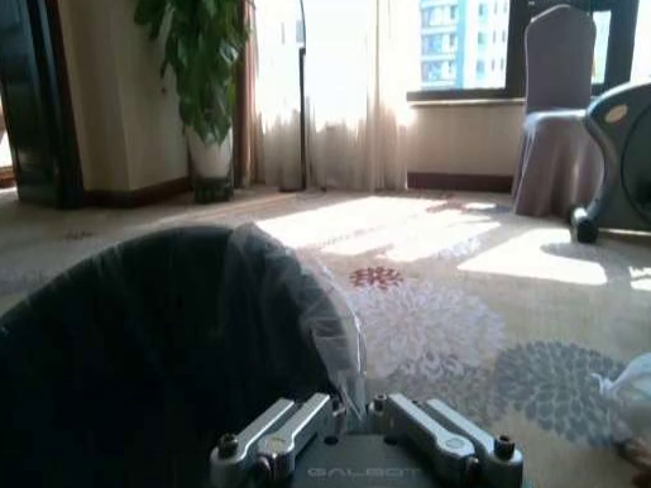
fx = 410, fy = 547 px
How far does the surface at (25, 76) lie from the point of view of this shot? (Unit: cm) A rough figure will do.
294 cm
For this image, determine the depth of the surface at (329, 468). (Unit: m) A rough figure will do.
0.13 m
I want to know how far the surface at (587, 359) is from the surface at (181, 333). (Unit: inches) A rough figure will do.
45 in
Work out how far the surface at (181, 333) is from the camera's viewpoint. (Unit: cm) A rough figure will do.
25 cm
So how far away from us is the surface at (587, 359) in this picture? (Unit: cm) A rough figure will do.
107 cm
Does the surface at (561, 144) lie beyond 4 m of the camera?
No
